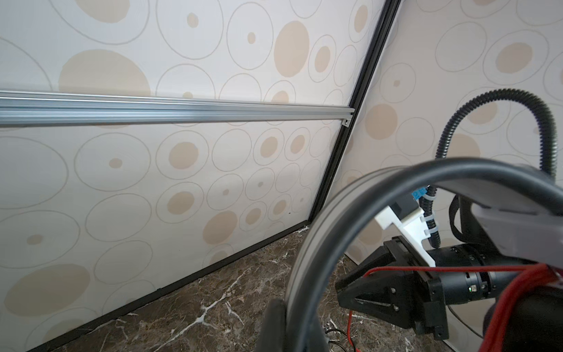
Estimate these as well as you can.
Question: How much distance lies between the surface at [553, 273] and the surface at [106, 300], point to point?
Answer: My estimate is 67.9 cm.

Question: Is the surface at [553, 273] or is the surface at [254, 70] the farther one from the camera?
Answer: The surface at [254, 70], it's more distant.

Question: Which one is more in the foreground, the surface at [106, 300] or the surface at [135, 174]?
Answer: The surface at [135, 174] is the nearer one.

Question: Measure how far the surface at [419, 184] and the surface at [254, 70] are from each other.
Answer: About 46.7 cm, straight-line.

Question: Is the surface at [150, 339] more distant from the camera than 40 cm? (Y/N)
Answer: Y

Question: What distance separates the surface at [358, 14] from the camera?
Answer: 60.0 cm, roughly.

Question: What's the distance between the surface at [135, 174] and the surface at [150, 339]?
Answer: I get 31.6 cm.

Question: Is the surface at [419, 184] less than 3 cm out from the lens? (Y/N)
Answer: N

